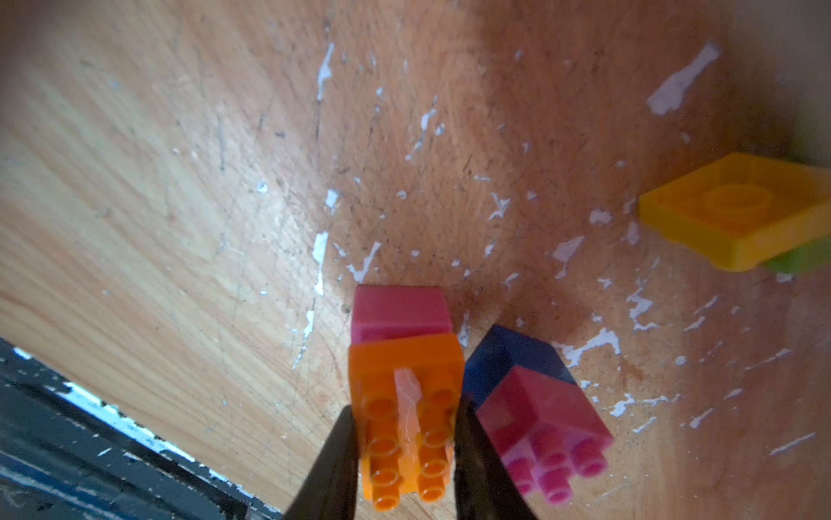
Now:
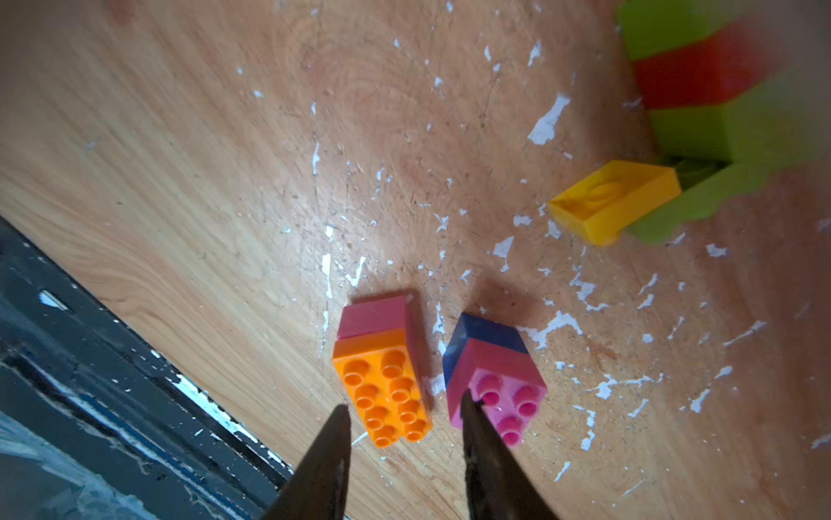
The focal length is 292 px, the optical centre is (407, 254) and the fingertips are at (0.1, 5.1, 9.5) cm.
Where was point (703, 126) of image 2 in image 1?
out of view
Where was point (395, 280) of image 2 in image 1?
[418, 278]
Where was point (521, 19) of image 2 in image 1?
out of view
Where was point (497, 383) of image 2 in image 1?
[558, 435]
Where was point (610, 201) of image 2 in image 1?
[765, 215]
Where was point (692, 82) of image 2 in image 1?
out of view
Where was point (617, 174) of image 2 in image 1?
[749, 175]
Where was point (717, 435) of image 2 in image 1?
[701, 446]
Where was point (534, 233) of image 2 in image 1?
[609, 235]
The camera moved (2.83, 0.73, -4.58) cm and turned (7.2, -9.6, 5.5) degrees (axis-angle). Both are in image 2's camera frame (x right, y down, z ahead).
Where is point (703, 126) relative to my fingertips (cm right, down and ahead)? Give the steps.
In image 1: out of view, so can't triangulate
Estimated depth ≈ 9.7 cm
Right of the camera ≈ 9.9 cm
Down from the camera ≈ -4.0 cm
Offset = (right, down, depth) - fingertips = (9.9, -4.0, 9.7) - (0.1, 5.1, 9.5) = (9.8, -9.1, 0.2) cm
Is that point where the fingertips would close? no
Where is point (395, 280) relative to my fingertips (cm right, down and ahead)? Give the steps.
In image 1: (418, 278)
Lens distortion: small
Without the rotation = (418, 278) rotated by (-7.2, 9.6, -5.5) degrees = (473, 313)
Shift in x = 473 - 395 = 78 px
Pixels from centre = 473 - 407 = 66 px
Depth = (focal length * move right - pixels from centre * move ahead) / shift = (292 * 2.83 - 66 * (-4.58)) / 78 = (826.36 - (-302.28)) / 78 = 1128.64 / 78 = 14.5 cm
Right of the camera = (x - centre x) * depth / focal length = (395 - 407) * 14.5 / 292 = -0.6 cm
Down from the camera = (y - centre y) * depth / focal length = (280 - 254) * 14.5 / 292 = 1.3 cm
Offset = (right, down, depth) - fingertips = (-0.6, 1.3, 14.5) - (0.1, 5.1, 9.5) = (-0.7, -3.8, 5.0) cm
Is that point where the fingertips would close? no
